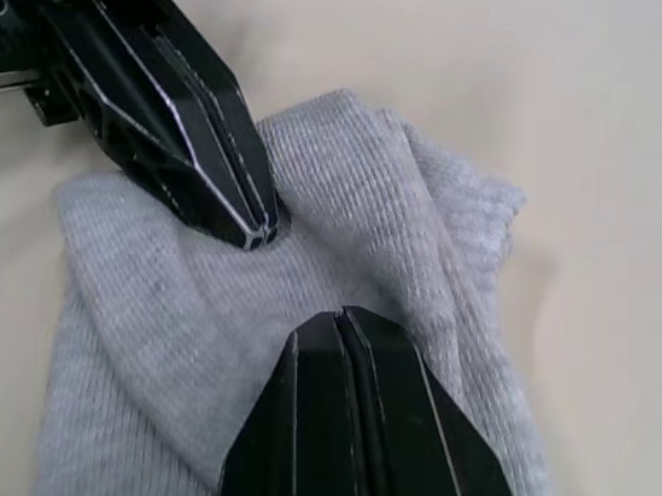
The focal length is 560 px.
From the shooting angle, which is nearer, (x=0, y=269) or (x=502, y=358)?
(x=502, y=358)

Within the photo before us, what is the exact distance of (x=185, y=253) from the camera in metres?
0.114

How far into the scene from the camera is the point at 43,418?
0.288ft

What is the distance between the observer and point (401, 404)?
0.217 feet

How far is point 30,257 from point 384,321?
0.089 m

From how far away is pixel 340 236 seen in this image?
0.358 feet

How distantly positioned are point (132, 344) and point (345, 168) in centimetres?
5.2

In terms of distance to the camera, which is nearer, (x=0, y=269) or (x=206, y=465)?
(x=206, y=465)

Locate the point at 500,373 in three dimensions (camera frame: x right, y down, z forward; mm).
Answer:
(27, 20, 88)

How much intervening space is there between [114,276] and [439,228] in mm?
62

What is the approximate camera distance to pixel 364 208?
0.106 m

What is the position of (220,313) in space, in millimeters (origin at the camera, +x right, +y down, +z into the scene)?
(-21, 12, 104)

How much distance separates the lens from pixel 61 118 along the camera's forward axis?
0.143 meters

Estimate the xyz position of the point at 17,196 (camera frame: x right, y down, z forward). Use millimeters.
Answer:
(-82, -13, 143)

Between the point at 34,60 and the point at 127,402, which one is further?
the point at 34,60

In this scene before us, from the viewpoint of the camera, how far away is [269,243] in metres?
0.116

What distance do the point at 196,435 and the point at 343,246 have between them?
0.045m

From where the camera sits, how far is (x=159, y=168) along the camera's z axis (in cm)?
11.8

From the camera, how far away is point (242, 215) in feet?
0.374

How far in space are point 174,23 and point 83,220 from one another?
54mm

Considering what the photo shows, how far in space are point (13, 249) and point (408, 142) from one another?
0.310 feet
